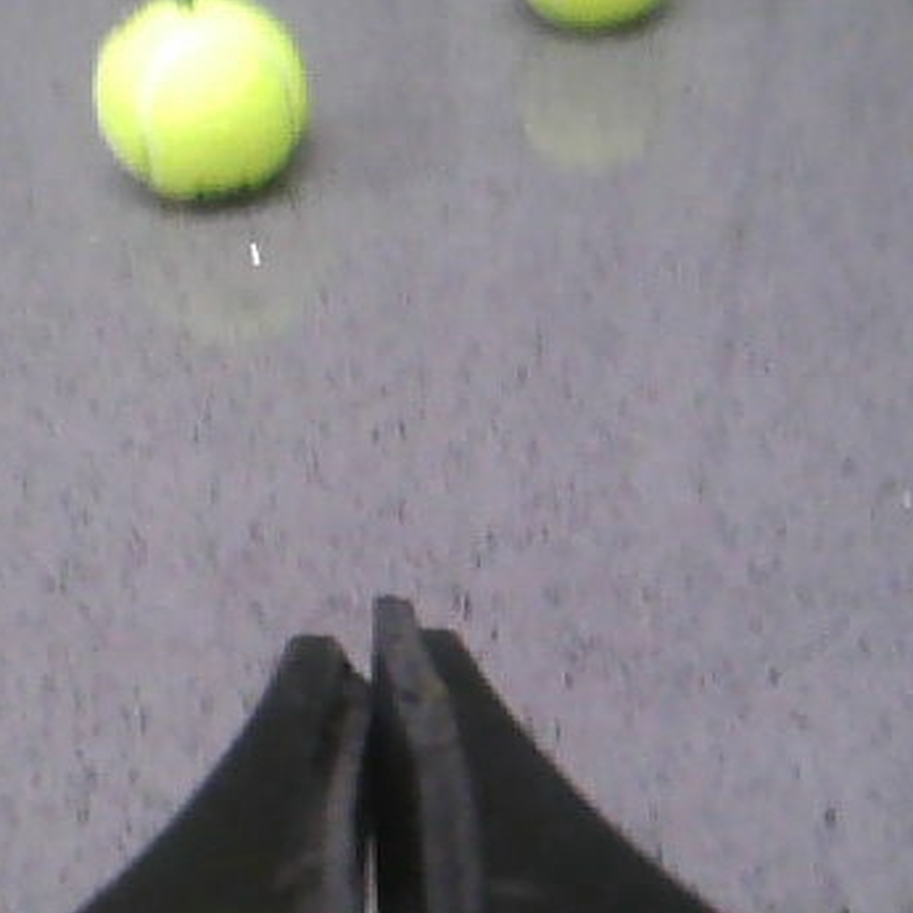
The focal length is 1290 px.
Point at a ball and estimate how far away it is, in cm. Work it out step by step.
Position in the image: (201, 98)
Edge pixels: (93, 93), (307, 93)
Span in the image = 307 − 93 = 214 px
Physical span ≈ 7.1 cm
Depth = focal length × physical span / span in the image = 1290 × 7.1 / 214 = 42.8 cm
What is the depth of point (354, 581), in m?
0.306
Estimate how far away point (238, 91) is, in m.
0.412
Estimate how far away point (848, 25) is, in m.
0.499
